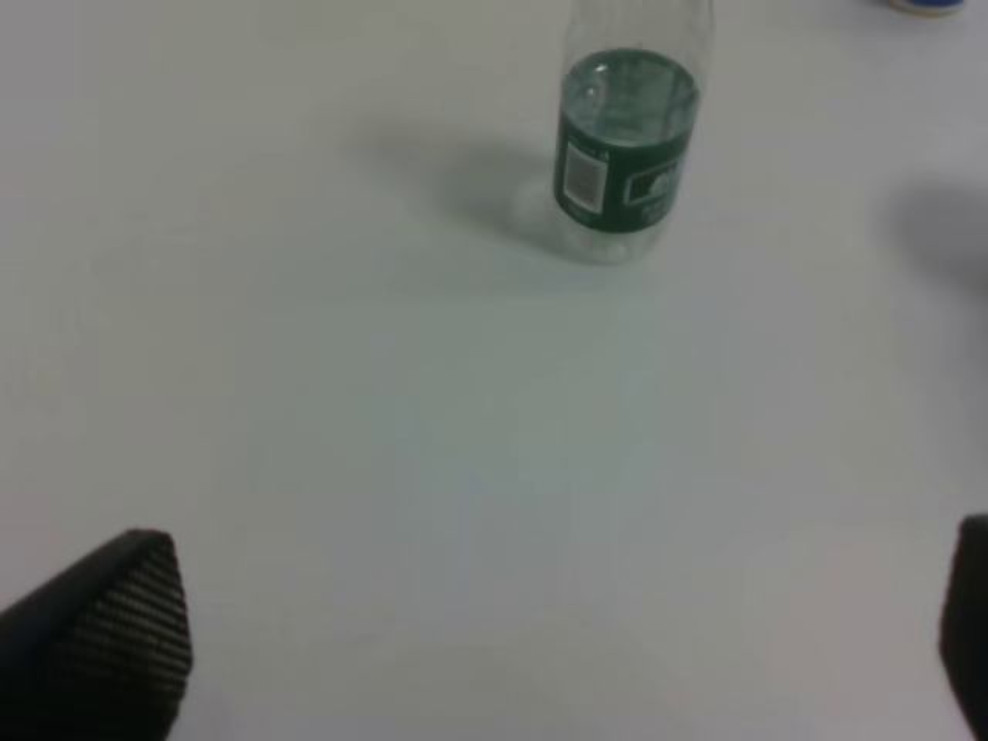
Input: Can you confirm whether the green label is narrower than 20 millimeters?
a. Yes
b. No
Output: b
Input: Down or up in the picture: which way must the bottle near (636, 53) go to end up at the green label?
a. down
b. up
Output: a
